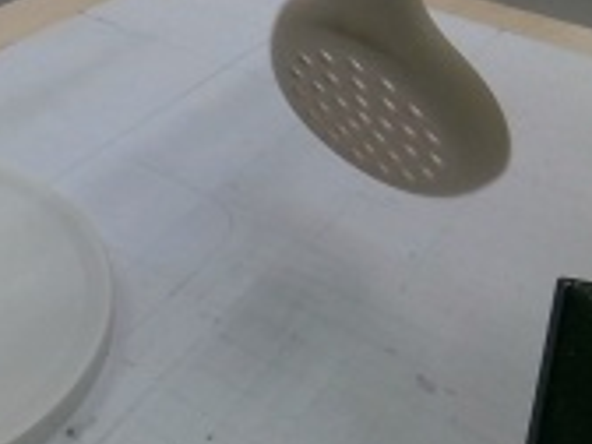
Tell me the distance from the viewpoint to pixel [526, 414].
I'd say 33.0 centimetres.

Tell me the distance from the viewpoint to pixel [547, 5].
I'd say 268.9 centimetres.

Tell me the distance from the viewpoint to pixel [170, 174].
I'd say 42.2 centimetres.

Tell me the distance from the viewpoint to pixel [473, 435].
I'd say 31.6 centimetres.

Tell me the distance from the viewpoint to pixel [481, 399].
I'd say 33.1 centimetres.

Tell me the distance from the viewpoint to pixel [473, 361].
I'd say 34.9 centimetres.

